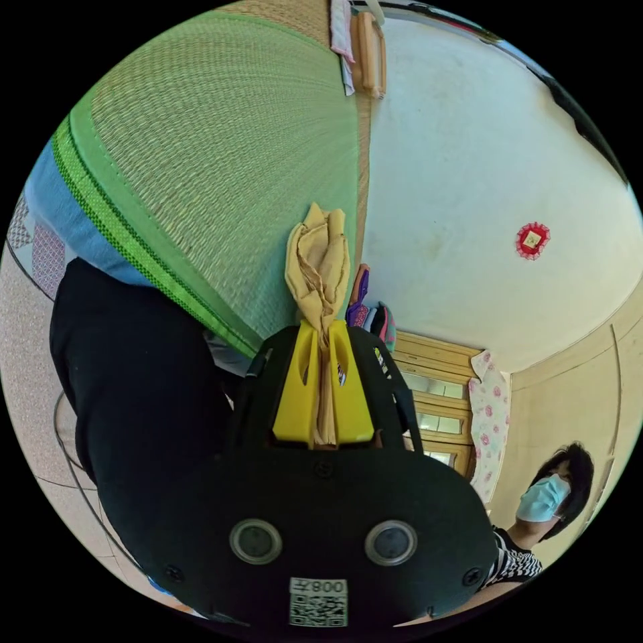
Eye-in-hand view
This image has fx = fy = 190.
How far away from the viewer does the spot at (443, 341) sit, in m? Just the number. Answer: 2.62
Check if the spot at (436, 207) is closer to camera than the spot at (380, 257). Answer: Yes.
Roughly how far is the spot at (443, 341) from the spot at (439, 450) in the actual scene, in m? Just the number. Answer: 1.64
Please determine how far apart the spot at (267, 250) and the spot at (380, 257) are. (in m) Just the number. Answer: 1.72
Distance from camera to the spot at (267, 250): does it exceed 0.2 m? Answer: Yes.
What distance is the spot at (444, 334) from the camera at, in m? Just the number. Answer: 2.50
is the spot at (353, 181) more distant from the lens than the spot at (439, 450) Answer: No.
